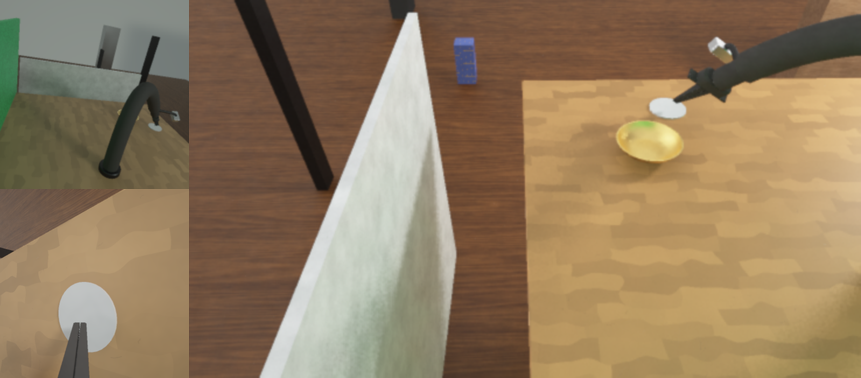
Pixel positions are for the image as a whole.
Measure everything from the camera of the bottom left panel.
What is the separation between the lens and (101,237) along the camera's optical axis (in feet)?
0.467

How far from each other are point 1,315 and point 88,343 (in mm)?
244

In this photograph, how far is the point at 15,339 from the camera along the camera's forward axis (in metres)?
0.228

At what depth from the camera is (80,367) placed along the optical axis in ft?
0.265

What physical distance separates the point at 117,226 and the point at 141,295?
8.0cm

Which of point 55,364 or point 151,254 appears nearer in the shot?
point 151,254

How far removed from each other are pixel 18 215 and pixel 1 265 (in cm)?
186.2

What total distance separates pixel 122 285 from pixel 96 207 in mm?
104

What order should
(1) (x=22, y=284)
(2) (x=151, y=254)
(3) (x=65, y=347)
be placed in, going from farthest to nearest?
(1) (x=22, y=284)
(3) (x=65, y=347)
(2) (x=151, y=254)

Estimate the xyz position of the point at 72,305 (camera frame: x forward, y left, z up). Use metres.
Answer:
(0.155, 0.028, -0.030)

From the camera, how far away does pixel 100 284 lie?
0.140 meters

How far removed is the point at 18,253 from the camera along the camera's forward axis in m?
0.236

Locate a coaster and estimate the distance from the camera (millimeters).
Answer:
(90,311), 141 millimeters

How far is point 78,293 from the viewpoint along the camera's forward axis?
0.496ft

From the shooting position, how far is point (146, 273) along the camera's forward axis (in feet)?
0.382

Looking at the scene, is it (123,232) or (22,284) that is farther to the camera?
(22,284)

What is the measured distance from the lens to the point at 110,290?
5.28 inches

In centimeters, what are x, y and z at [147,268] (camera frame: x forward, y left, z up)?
(11.6, -5.1, 1.5)
